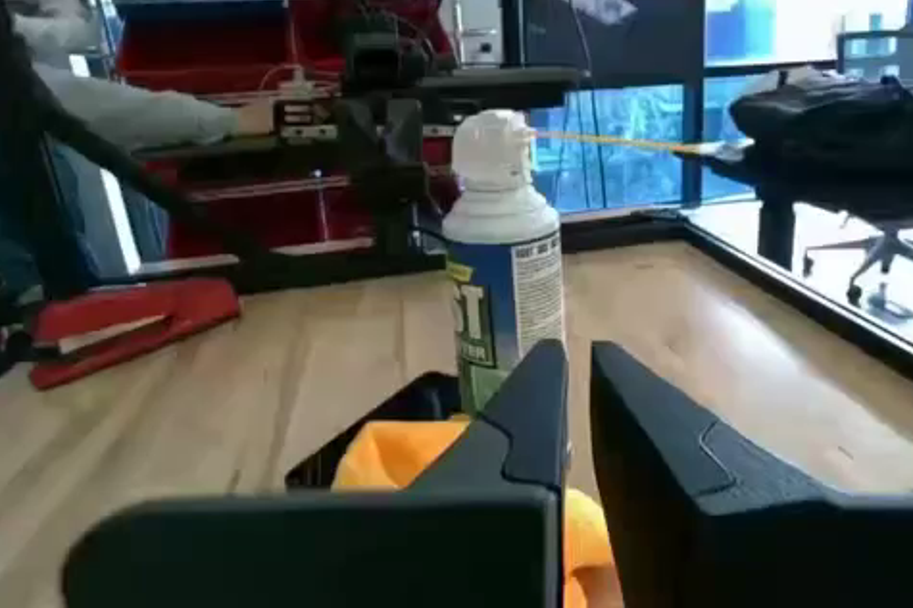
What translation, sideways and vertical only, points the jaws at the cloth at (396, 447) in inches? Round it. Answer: left 3 / down 6
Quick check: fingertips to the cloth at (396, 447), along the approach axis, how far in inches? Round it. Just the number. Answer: 7
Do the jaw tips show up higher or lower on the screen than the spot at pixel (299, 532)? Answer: higher
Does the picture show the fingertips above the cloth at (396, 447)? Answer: yes
